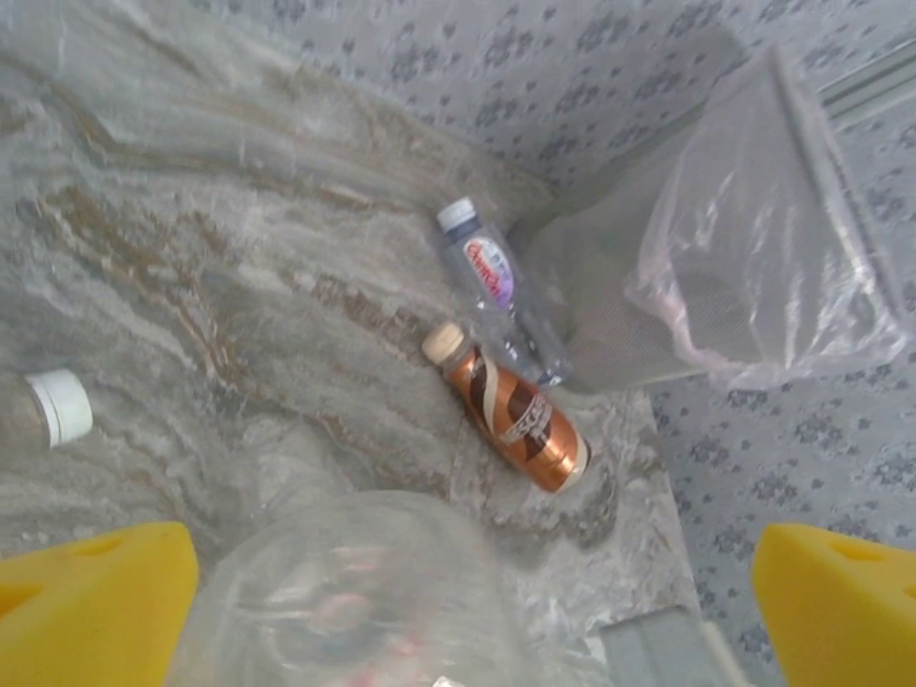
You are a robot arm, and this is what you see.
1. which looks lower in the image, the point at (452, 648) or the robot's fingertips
the point at (452, 648)
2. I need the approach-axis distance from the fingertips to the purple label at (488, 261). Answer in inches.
around 15.2 inches
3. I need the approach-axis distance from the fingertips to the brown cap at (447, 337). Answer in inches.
around 12.8 inches
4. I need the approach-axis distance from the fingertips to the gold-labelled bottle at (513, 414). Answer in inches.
around 11.9 inches
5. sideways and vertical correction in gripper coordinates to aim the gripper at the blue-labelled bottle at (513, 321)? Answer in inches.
1.4 inches to the right; 4.8 inches down
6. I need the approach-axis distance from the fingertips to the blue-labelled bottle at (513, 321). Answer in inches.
around 15.1 inches
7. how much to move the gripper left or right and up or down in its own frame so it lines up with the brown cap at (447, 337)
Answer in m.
0.019 meters to the left; 0.110 meters down
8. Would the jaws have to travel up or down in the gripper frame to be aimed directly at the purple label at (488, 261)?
down
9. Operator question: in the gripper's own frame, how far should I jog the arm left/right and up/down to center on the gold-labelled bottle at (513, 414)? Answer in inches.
1.3 inches to the right; 6.5 inches down
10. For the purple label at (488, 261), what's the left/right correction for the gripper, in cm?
1.4 centimeters to the right
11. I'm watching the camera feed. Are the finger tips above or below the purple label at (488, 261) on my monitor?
below
